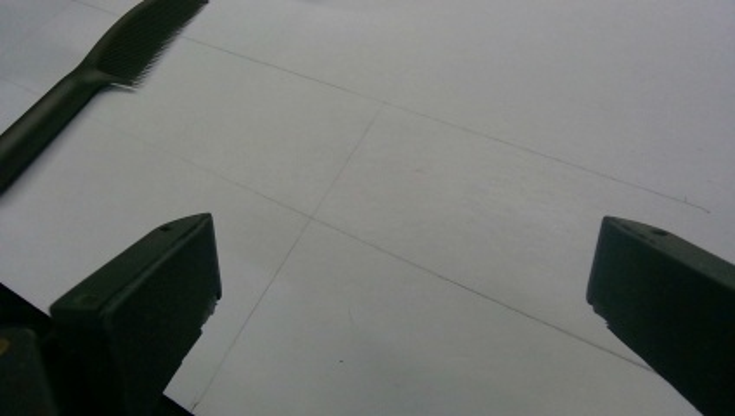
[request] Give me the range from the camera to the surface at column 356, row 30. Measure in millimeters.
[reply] around 281mm
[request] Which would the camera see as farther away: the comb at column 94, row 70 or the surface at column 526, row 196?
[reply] the comb at column 94, row 70
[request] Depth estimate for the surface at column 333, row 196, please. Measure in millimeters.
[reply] around 218mm
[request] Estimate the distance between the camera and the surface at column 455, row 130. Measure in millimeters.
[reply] around 233mm
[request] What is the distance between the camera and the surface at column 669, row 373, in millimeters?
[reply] around 71mm
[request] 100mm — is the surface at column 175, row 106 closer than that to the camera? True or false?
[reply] false
